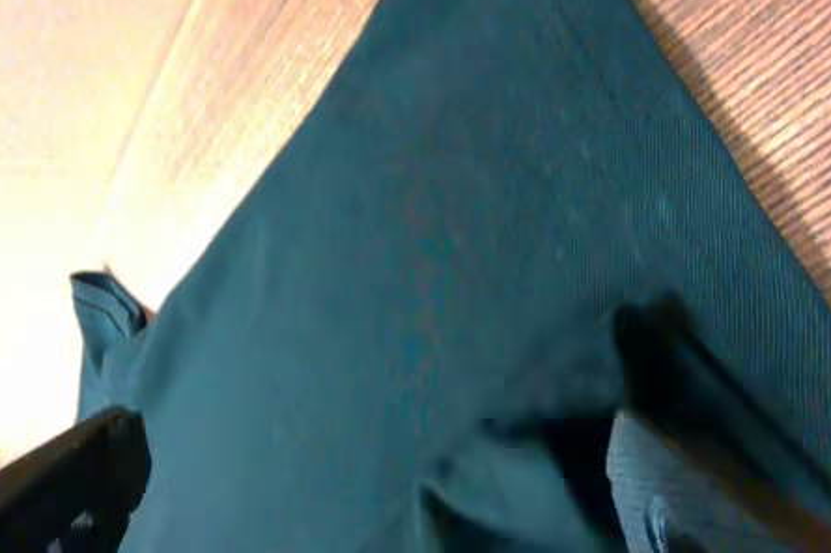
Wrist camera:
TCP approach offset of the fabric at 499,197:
9.4 cm
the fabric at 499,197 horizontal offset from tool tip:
3.5 cm to the right
